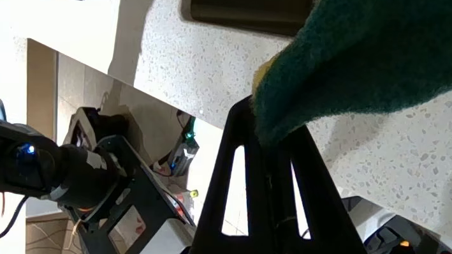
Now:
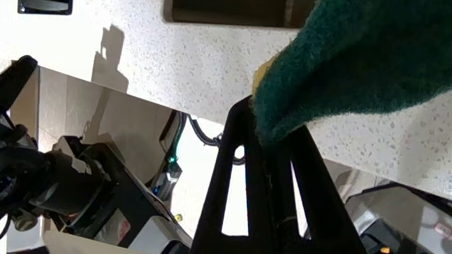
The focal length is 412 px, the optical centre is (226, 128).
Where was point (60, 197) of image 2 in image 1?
[75, 192]
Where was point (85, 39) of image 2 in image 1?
[100, 27]
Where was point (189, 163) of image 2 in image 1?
[205, 141]
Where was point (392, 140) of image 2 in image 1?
[432, 186]
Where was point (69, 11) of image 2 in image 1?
out of view
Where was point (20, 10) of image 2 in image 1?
out of view
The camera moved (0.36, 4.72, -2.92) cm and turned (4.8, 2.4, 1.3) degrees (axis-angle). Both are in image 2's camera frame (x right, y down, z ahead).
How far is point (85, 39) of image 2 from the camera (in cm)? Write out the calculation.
Match in image 1: (100, 27)
Lens distortion: small
With the camera's turn undone = (100, 27) rotated by (-4.8, -2.4, -1.3) degrees = (81, 65)
Parallax in y = 65 - 39 = 26 px
Pixels from centre = 65 - 128 = -63 px
Depth = (focal length × move down - pixels from centre × move ahead) / parallax = (412 × 4.72 - (-63) × (-2.92)) / 26 = (1944.64 - 183.96) / 26 = 1760.68 / 26 = 67.7 cm
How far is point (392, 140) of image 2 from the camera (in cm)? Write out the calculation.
Match in image 1: (432, 186)
Lens distortion: small
With the camera's turn undone = (432, 186) rotated by (-4.8, -2.4, -1.3) degrees = (415, 216)
Parallax in y = 216 - 140 = 76 px
Pixels from centre = 216 - 128 = 88 px
Depth = (focal length × move down - pixels from centre × move ahead) / parallax = (412 × 4.72 - 88 × (-2.92)) / 76 = (1944.64 - (-256.96)) / 76 = 2201.6 / 76 = 29.0 cm
